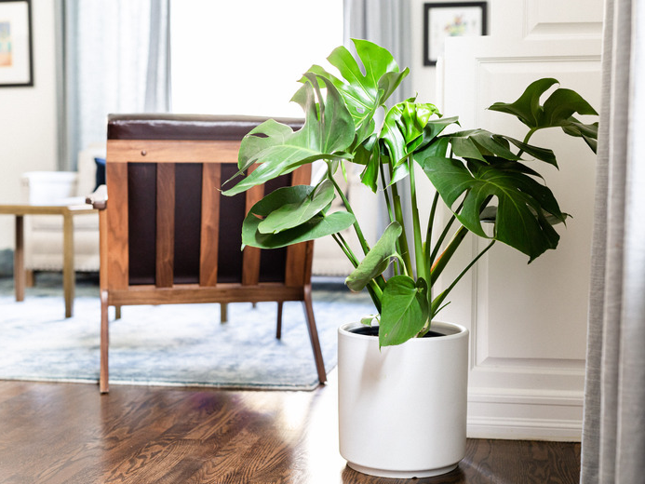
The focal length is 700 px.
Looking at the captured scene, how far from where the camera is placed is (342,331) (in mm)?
1341

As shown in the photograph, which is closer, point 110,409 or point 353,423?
point 353,423

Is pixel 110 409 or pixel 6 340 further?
pixel 6 340

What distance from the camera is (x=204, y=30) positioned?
16.4ft

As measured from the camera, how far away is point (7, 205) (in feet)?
10.8

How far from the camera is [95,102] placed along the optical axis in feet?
16.2

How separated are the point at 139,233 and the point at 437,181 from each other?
3.67 feet

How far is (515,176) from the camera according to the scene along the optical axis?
4.03 feet

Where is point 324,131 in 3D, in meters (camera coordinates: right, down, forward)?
(0.00, -0.19, 1.20)

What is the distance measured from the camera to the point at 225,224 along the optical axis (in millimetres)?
2075

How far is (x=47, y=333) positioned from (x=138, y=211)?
39.0 inches

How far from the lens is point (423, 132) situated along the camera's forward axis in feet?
4.11

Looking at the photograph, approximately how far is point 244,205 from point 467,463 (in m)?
1.03

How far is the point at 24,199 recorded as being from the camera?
13.7 feet

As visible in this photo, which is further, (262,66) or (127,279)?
(262,66)

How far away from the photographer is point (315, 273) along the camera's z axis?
12.8ft

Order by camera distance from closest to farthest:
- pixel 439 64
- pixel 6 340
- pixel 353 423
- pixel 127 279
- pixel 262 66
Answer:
pixel 353 423 → pixel 439 64 → pixel 127 279 → pixel 6 340 → pixel 262 66

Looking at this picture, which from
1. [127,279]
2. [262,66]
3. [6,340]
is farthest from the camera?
[262,66]

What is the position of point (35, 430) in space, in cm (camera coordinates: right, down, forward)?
(-65, 43, 160)

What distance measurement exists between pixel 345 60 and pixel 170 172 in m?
0.88

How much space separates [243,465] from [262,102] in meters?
3.86

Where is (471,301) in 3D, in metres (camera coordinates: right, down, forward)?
(0.33, 0.13, 1.56)

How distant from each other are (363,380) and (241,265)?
2.90 ft
